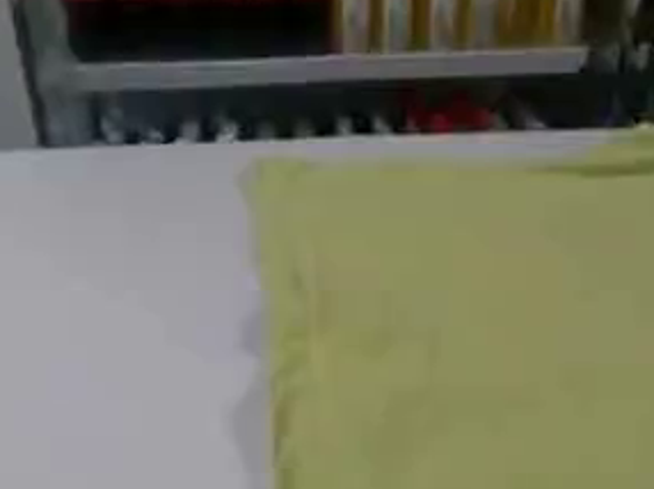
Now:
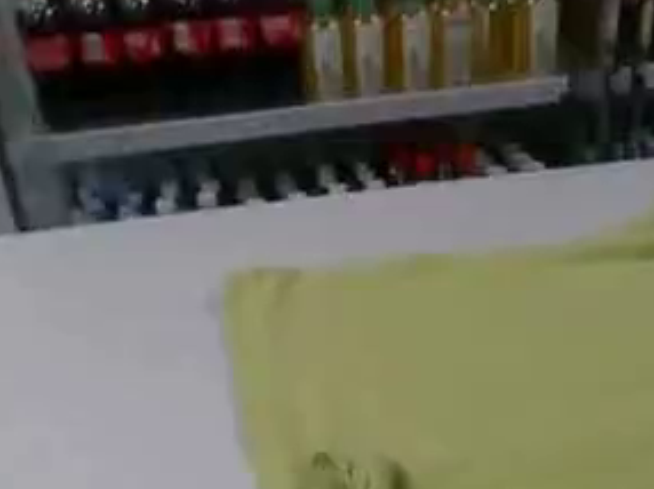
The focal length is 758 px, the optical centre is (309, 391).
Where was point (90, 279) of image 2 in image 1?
[114, 193]
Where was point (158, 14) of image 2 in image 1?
out of view
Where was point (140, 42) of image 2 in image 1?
out of view
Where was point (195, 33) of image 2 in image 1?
out of view
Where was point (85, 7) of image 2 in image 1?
out of view
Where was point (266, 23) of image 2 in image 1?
out of view
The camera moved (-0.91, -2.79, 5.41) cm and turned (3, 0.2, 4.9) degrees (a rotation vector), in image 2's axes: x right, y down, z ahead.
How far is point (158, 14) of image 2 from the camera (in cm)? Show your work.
In image 1: out of view, so can't triangulate
Depth by eye ~ 116.1 cm
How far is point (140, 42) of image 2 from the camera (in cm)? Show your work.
In image 1: out of view, so can't triangulate
Depth by eye ~ 116.5 cm
